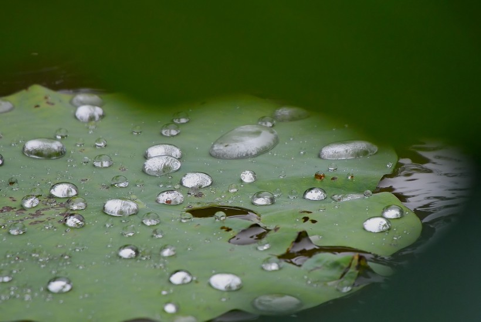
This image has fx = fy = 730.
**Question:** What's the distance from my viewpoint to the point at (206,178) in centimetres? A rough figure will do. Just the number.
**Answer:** 16

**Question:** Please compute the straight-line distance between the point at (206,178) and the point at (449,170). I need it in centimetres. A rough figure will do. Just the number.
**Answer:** 6

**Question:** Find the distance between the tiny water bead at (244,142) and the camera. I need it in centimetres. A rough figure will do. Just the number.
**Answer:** 17

